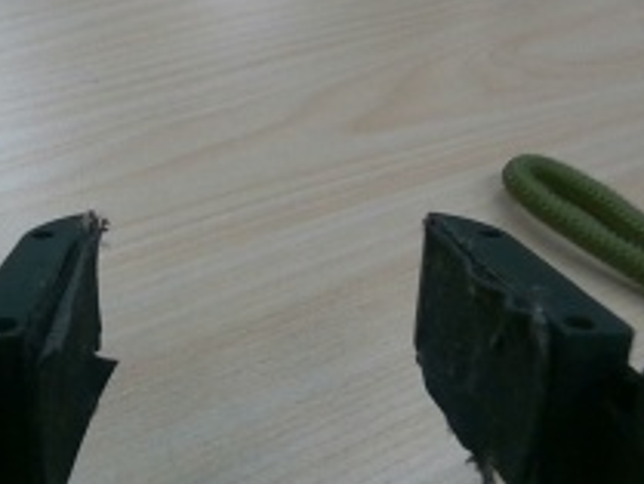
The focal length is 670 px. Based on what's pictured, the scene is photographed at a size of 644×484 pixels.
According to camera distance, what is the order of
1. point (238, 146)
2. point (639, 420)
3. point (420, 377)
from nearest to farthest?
point (639, 420) < point (420, 377) < point (238, 146)

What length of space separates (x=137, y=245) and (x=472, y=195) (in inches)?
3.85

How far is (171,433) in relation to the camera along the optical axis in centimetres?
13.3

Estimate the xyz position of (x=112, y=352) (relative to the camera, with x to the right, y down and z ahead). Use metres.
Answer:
(-0.047, 0.025, 0.145)

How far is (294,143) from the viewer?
0.696ft

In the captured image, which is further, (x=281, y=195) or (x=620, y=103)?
(x=620, y=103)

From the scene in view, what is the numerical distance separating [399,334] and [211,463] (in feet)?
0.179

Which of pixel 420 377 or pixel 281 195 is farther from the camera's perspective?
pixel 281 195

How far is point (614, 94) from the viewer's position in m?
0.257

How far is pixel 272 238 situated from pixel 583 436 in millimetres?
111

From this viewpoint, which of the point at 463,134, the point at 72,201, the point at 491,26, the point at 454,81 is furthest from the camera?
the point at 491,26

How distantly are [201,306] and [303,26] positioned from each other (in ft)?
0.520

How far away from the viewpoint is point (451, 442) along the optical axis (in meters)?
0.143

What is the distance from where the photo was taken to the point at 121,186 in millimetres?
185

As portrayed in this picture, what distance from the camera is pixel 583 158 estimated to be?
224mm

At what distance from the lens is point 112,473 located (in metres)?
0.125

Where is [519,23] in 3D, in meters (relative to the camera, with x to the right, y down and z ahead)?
(0.081, -0.092, 0.295)

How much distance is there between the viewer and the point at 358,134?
0.723ft

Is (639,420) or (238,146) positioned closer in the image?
(639,420)

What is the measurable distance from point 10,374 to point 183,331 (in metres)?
0.086

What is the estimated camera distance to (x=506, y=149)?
0.223 metres

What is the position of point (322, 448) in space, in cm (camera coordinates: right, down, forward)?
(-0.1, 4.1, 13.6)

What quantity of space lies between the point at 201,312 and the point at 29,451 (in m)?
0.088
